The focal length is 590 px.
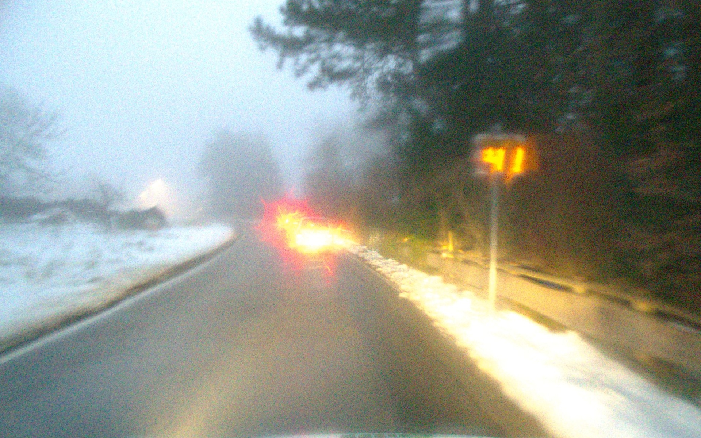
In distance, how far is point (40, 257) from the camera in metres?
17.6

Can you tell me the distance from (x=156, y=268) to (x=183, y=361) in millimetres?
9789

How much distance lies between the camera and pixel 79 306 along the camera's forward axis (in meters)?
9.54

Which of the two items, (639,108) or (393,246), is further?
(393,246)

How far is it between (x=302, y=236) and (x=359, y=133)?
5.58m

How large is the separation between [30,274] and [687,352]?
1218 cm

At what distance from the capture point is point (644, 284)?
5696 millimetres

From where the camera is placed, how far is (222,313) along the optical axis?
922cm

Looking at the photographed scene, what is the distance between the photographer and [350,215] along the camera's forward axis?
33.1 metres

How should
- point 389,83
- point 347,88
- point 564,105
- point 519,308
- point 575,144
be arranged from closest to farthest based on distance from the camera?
point 575,144, point 519,308, point 564,105, point 389,83, point 347,88

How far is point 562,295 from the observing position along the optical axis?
295 inches

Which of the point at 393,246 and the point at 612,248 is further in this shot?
the point at 393,246

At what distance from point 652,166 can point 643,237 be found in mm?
677

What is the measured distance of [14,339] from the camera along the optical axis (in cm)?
712

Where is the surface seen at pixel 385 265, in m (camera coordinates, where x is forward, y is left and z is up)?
(17.61, -0.88, -1.44)

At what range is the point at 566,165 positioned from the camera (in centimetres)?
745

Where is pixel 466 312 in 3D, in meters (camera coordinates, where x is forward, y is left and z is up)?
(9.05, -1.69, -1.42)

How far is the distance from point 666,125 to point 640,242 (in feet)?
3.82

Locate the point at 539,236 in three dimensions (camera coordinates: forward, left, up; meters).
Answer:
(8.34, -2.59, -0.29)

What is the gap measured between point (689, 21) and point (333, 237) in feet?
63.6

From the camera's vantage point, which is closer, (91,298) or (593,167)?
(593,167)

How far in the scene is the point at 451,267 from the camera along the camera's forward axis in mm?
13216

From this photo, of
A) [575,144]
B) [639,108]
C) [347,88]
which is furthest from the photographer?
[347,88]
